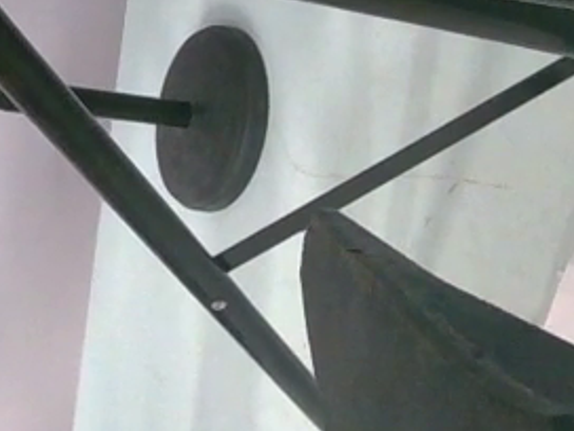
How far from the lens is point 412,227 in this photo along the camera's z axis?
41.5 centimetres

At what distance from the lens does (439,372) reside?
0.10 metres

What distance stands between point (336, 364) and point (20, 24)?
2.120ft

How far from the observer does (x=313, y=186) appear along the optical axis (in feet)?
1.56

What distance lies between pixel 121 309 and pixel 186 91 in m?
0.18

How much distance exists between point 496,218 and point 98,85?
462 millimetres

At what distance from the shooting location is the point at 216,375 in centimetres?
54.0

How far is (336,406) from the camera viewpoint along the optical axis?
0.444ft

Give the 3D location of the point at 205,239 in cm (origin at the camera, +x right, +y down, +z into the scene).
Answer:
(-5.1, 1.4, 55.8)

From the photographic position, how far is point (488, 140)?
0.38 metres

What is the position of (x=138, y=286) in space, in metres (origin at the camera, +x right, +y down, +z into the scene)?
(-0.104, 0.049, 0.632)

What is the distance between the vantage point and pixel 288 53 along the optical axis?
0.50 m

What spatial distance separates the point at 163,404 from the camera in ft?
1.93

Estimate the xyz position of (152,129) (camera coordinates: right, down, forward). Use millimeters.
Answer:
(-94, -59, 626)

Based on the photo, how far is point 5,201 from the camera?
2.400 feet

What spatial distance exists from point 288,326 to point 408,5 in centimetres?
33.6

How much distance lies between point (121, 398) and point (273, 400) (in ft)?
0.62
